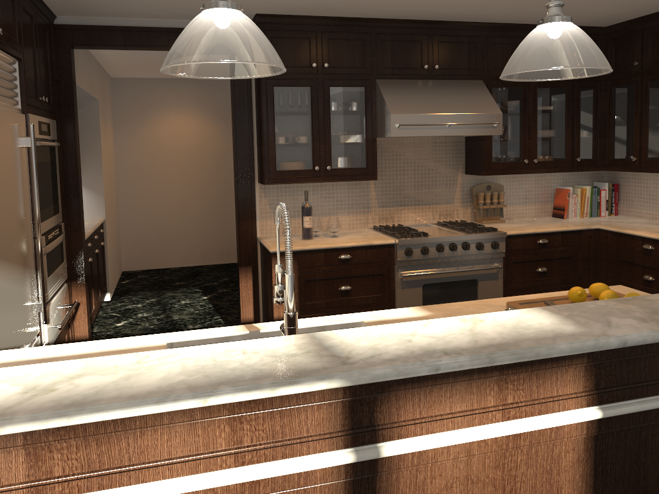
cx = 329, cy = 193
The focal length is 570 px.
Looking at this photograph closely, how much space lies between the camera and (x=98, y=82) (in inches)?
238

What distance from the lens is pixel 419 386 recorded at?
1359mm

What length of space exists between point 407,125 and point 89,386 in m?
3.29

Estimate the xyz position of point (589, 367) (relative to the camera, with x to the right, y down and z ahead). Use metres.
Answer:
(0.69, 0.46, 1.50)

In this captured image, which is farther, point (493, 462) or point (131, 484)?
point (493, 462)

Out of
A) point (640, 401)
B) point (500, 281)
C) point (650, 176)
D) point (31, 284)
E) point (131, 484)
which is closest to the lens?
point (131, 484)

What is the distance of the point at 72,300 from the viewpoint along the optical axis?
4.23m

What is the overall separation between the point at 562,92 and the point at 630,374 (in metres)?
3.81

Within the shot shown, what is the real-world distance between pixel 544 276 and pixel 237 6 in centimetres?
393

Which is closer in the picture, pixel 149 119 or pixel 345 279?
pixel 345 279

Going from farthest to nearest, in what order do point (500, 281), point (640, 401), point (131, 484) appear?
point (500, 281) > point (640, 401) > point (131, 484)

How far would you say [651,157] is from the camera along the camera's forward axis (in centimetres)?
455

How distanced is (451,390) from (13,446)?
3.17ft

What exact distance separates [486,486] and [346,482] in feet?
1.24

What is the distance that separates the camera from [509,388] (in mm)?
1438

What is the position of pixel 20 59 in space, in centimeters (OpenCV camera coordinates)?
(-170, -74, 313)

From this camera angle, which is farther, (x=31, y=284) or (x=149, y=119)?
(x=149, y=119)

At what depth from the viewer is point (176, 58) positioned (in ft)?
4.39

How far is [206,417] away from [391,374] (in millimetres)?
425

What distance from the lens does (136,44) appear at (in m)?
4.23

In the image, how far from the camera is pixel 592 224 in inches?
186

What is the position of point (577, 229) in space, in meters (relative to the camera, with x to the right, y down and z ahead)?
(2.03, 0.30, 4.65)

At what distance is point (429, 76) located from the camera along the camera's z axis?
455cm
